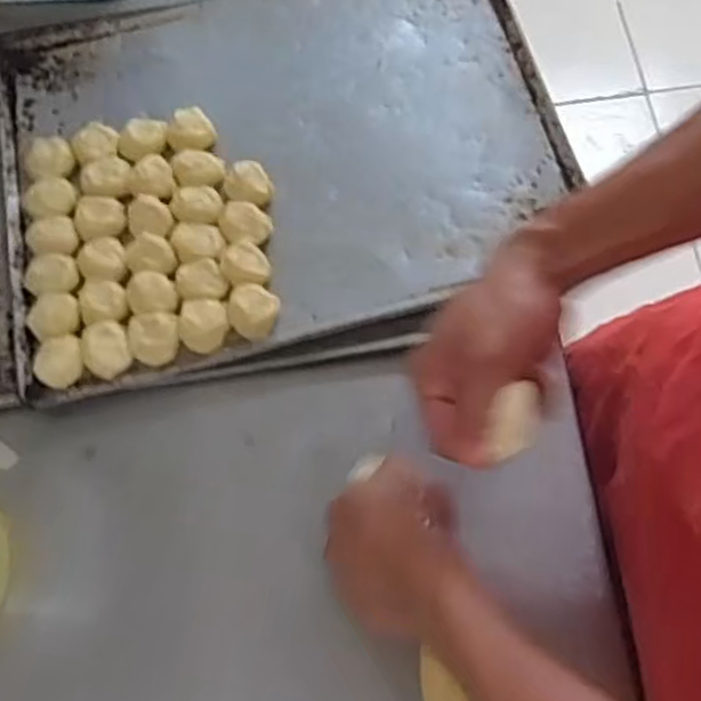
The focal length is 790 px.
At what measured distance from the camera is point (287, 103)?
65.1 centimetres

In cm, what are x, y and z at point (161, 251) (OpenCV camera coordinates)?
(-14.5, -7.7, 59.4)

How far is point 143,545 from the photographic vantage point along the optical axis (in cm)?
58.8

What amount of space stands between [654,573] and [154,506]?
13.21 inches

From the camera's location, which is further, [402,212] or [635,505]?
[402,212]

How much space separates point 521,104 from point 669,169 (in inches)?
10.37

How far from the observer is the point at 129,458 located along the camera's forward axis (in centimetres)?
59.0

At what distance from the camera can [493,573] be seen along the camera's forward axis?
0.553 m

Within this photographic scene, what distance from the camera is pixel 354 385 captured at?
59.6cm

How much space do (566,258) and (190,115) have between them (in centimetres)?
34.6

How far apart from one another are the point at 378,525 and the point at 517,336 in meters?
0.145

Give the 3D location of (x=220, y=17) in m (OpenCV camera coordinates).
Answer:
(-0.117, -0.300, 0.672)

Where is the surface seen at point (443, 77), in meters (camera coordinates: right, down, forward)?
(0.079, -0.232, 0.643)

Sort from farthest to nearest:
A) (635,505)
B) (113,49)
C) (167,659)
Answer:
(113,49) > (167,659) > (635,505)

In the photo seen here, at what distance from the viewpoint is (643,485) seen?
0.495 metres

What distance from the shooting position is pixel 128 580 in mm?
584

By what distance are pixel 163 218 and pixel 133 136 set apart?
81 mm

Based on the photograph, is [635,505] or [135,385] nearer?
[635,505]

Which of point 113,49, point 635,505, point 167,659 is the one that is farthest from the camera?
point 113,49

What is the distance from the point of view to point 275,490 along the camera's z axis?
1.948 ft

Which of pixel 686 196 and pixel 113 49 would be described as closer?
pixel 686 196

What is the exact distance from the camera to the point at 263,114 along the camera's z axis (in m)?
0.650

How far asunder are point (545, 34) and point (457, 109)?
121.0cm
